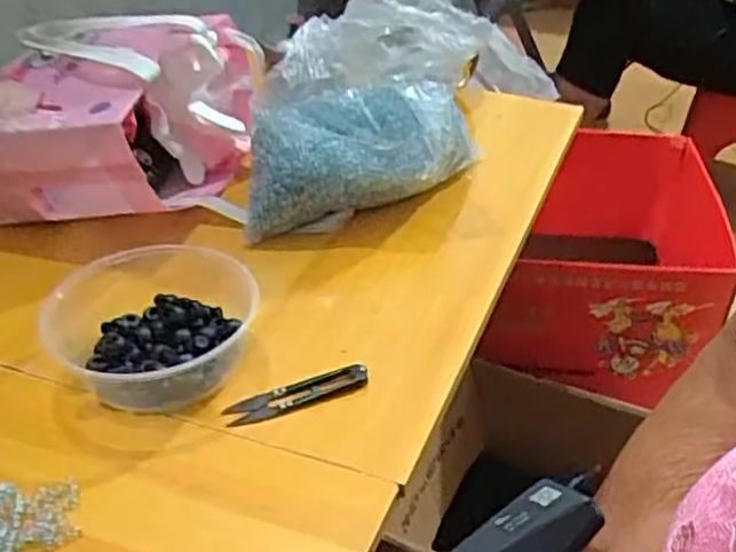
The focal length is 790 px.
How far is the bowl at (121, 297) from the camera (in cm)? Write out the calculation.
Endpoints: (39, 319), (254, 319)
True span ≈ 15.4 cm
Span in the image = 254 - 39 = 215 px
Distance = focal length * true span / span in the image = 790 * 15.4 / 215 = 56.6 cm
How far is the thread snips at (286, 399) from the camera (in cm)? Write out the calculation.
Endpoints: (226, 416), (367, 369)
True span ≈ 10.5 cm
Span in the image = sqrt((367 - 226)^2 + (416 - 369)^2) = 149 px
Distance = focal length * true span / span in the image = 790 * 10.5 / 149 = 55.7 cm
